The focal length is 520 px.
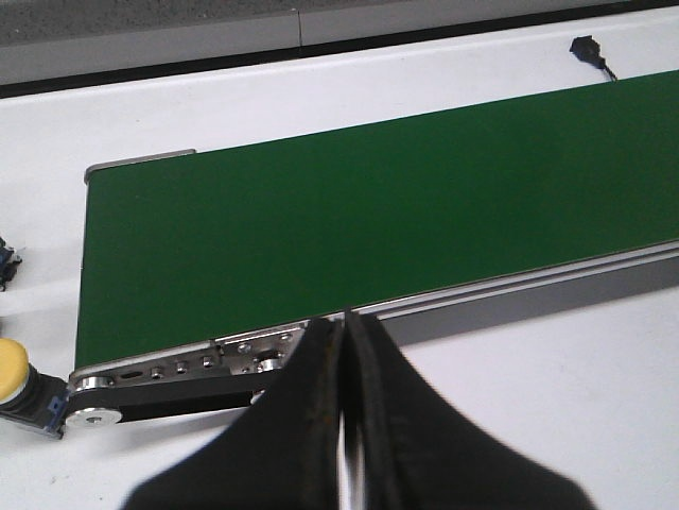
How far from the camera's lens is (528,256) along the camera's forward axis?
32.7cm

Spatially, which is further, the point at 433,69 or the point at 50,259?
the point at 433,69

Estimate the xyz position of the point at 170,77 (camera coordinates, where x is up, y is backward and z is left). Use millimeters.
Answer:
(158, -537, 175)

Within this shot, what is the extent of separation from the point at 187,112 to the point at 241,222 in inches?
8.33

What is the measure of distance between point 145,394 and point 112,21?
35.8 centimetres

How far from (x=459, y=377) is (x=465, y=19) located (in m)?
0.39

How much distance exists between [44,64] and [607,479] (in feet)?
1.90

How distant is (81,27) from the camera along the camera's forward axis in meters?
0.48

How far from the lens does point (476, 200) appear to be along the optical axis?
1.158 ft

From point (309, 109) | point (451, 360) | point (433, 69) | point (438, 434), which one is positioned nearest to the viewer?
point (438, 434)

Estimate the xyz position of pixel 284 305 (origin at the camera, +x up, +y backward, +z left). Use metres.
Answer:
(-0.044, -0.310, 0.033)

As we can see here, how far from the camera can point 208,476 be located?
0.194ft

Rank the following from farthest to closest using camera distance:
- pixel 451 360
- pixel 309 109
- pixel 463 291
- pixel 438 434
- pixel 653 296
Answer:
1. pixel 309 109
2. pixel 653 296
3. pixel 451 360
4. pixel 463 291
5. pixel 438 434

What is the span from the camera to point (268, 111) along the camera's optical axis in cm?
50.7

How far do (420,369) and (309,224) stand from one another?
0.411 ft

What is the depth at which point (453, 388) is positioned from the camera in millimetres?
351

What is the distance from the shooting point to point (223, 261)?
328 mm

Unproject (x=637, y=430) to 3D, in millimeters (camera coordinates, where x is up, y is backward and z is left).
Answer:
(-126, -333, -188)

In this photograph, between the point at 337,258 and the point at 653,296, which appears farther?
the point at 653,296

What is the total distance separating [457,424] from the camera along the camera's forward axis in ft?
0.23

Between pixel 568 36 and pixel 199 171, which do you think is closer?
pixel 199 171

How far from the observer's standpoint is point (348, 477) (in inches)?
5.59

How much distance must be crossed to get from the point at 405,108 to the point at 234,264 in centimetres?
26.2
